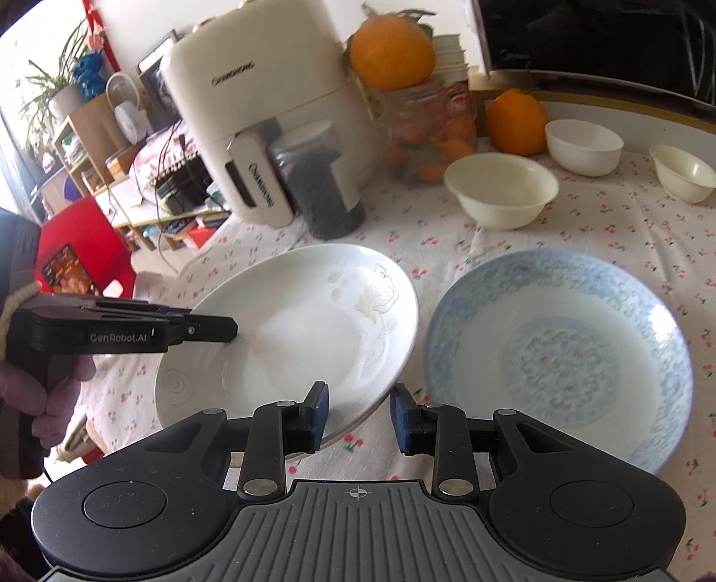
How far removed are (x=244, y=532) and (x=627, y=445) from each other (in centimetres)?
21.3

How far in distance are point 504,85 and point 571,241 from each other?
0.34m

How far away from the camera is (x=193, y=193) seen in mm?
901

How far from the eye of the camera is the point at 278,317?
213 millimetres

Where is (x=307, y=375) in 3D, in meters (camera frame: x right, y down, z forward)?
(-0.028, 0.036, 0.179)

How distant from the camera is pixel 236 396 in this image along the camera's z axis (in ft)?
0.59

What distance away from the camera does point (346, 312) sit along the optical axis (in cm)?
19.6

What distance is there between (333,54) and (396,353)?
38.2 centimetres

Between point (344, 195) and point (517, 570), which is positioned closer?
point (517, 570)

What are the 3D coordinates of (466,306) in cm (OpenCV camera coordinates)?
(7.4, -0.2, 22.4)

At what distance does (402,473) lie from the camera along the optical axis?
18.9 cm

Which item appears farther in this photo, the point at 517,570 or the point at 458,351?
the point at 458,351

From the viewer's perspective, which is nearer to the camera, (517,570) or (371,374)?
(517,570)

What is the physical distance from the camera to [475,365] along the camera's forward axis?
0.20m

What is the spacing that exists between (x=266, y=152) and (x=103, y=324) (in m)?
0.25

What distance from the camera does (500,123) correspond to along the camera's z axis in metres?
0.39

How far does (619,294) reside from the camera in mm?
194

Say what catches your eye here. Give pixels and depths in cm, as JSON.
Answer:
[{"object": "blue-patterned plates", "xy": [559, 353], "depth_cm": 19.7}]
